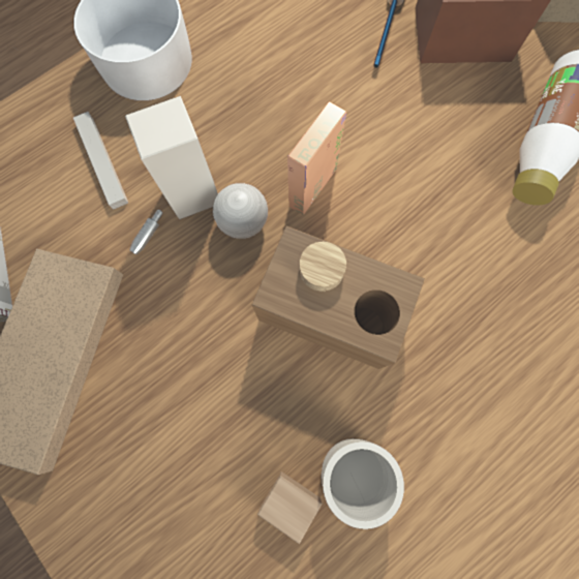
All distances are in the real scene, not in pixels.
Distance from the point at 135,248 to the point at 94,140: 108 mm
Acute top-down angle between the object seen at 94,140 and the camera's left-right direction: 64°
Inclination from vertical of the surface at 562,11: 0°
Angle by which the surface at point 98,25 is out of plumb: 2°
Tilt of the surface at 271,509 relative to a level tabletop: 0°
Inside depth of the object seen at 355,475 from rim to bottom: 40 mm
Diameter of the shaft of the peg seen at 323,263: 30 mm
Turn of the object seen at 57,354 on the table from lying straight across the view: 76°
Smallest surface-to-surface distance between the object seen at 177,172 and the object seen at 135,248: 10 mm
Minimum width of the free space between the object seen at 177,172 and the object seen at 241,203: 4 mm
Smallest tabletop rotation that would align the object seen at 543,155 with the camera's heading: 29°
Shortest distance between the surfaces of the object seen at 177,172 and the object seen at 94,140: 35 mm
